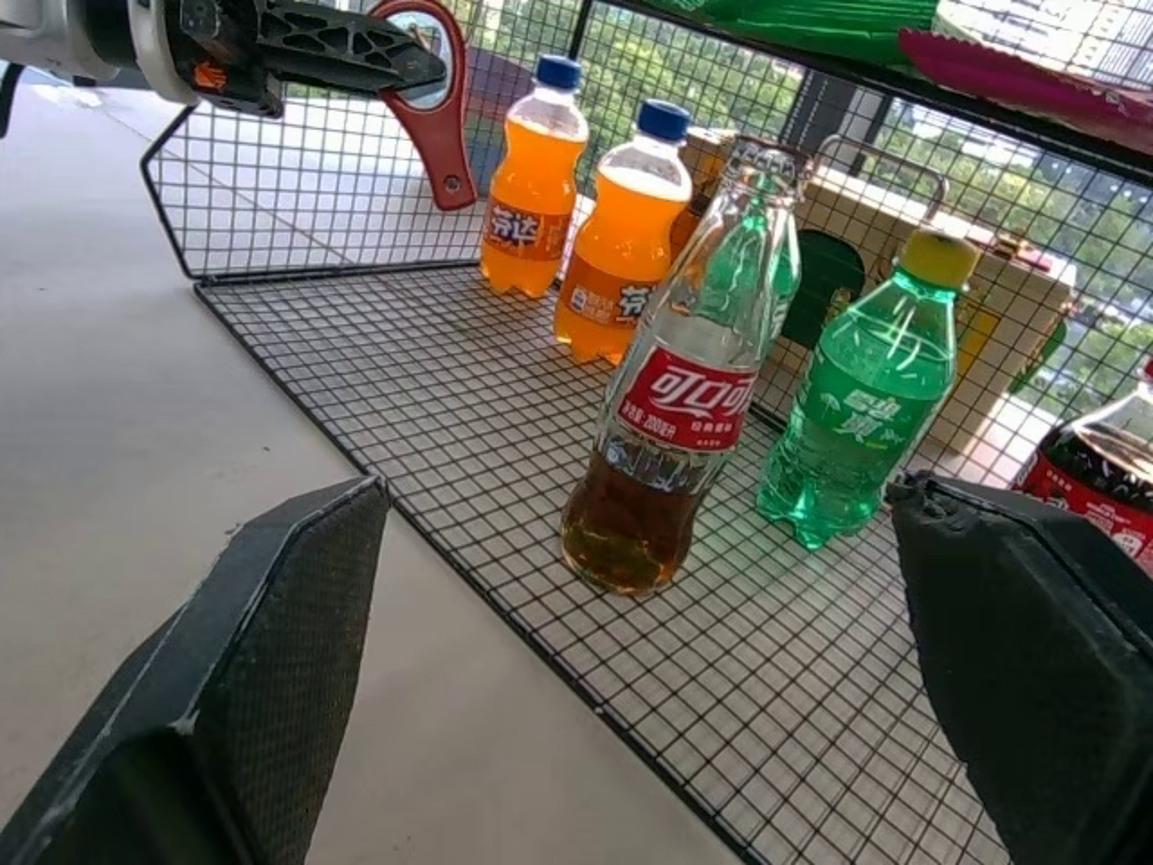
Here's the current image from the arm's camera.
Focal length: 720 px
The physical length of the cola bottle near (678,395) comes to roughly 17.7 cm.
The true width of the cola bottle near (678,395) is 4.7 cm.
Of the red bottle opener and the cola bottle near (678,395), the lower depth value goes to the cola bottle.
